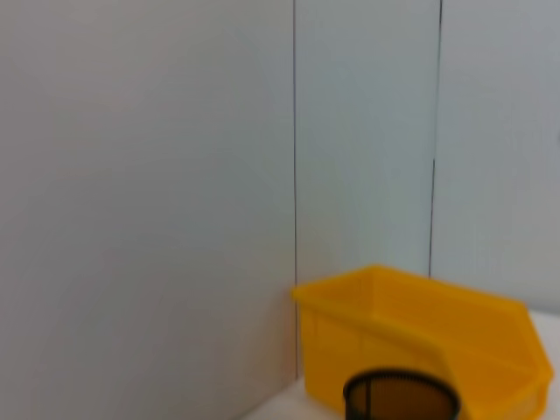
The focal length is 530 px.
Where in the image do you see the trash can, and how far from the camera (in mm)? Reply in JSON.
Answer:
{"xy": [420, 336], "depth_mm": 456}

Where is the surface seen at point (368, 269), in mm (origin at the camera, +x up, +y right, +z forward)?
(-69, 116, 652)

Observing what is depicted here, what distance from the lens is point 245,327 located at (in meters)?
0.544

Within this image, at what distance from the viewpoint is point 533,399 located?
483 mm

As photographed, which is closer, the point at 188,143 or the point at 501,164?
the point at 188,143

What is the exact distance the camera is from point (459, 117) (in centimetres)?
87.2

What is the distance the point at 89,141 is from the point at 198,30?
142 mm

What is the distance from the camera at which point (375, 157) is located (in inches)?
29.19

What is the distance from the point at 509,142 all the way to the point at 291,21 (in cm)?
45.4

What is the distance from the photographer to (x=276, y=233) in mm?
571

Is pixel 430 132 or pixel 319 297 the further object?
pixel 430 132

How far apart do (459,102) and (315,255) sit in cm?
41.0

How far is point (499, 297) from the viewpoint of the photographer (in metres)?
0.531

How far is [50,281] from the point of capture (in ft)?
1.215

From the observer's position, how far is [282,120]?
22.01 inches

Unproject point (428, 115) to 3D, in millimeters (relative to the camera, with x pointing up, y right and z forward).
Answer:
(160, 252, 877)

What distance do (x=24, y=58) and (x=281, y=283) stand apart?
346 mm

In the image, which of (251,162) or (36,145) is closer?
(36,145)
